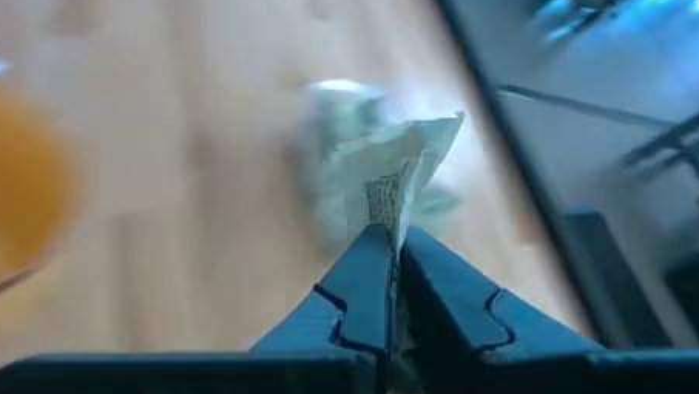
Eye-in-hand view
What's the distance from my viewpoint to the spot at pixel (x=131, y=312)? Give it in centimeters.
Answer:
26.5 cm
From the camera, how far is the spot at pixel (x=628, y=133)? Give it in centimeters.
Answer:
316.2 cm
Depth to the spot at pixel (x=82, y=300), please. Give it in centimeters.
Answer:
25.5 cm
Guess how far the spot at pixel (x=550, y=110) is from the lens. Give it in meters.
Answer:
2.749 m
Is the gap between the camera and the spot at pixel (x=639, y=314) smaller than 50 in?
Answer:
no
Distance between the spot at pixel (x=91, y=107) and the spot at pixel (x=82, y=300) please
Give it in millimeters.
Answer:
120 mm
